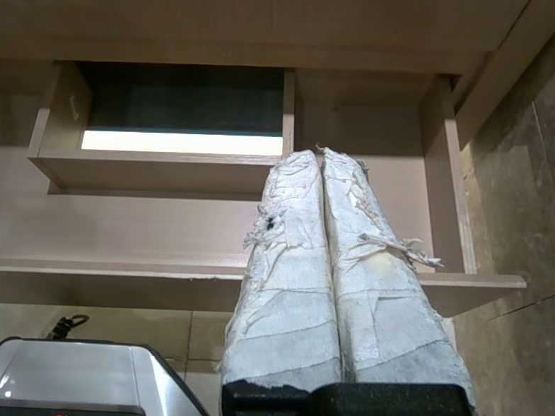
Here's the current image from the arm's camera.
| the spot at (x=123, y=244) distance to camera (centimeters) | 74.1 |
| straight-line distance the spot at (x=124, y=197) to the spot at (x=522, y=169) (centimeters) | 65.1 |
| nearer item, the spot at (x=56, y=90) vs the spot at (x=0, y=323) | spot at (x=56, y=90) |
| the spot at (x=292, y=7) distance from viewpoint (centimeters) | 57.6 |
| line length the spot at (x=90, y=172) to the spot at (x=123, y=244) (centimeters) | 12.7 |
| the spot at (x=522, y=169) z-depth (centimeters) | 71.5 |
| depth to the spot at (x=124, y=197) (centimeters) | 77.0 |
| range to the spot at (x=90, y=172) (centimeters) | 73.5 |
